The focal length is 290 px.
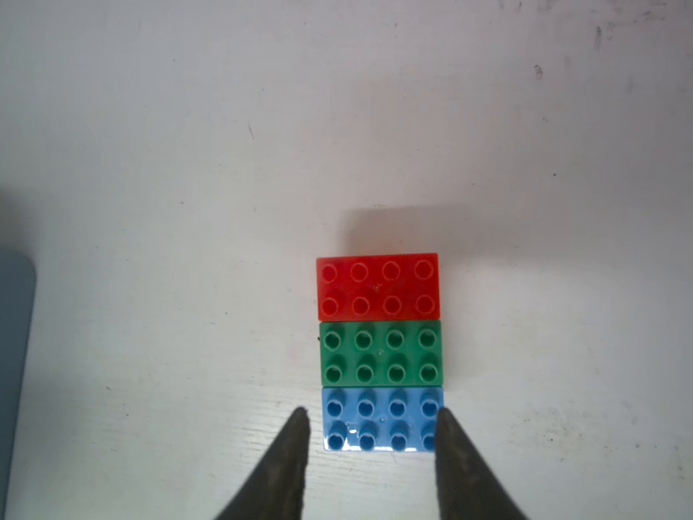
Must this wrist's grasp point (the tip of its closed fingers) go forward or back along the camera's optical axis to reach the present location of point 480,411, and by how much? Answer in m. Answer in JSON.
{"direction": "forward", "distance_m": 0.084}

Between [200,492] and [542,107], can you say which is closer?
[542,107]

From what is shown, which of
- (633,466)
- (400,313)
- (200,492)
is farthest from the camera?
(200,492)

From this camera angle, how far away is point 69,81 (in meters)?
0.215

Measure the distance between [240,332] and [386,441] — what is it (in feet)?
0.371

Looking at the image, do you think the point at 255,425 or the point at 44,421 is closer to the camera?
the point at 255,425

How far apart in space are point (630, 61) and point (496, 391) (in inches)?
8.16

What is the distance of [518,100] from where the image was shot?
0.175 m

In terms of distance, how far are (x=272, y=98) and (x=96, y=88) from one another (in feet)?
0.410

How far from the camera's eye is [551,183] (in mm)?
172

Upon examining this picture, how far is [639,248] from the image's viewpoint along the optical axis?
0.165 m

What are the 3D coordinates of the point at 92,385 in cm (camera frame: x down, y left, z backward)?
(8.1, 17.5, -21.5)

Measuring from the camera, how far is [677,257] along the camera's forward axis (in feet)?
0.530

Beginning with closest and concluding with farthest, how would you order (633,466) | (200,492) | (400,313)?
(400,313), (633,466), (200,492)

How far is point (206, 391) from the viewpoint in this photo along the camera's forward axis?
0.668 feet

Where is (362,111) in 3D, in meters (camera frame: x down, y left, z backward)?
(-0.090, -0.011, -0.188)

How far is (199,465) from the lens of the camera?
0.205 meters

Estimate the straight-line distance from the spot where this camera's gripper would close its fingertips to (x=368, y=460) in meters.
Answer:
0.120

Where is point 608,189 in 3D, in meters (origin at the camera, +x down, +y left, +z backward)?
(-0.041, -0.161, -0.167)

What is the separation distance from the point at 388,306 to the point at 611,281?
0.142 metres

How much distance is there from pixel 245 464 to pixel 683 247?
0.305m

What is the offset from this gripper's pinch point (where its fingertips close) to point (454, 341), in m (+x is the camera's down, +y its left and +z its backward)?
(-0.002, -0.062, -0.085)

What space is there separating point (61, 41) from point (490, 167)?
304 millimetres

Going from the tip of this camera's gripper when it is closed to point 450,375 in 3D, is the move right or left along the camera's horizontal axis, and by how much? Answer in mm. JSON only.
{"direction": "right", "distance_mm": 60}

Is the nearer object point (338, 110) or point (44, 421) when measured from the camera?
point (338, 110)

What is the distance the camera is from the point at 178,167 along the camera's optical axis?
205 mm

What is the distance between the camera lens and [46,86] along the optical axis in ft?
0.714
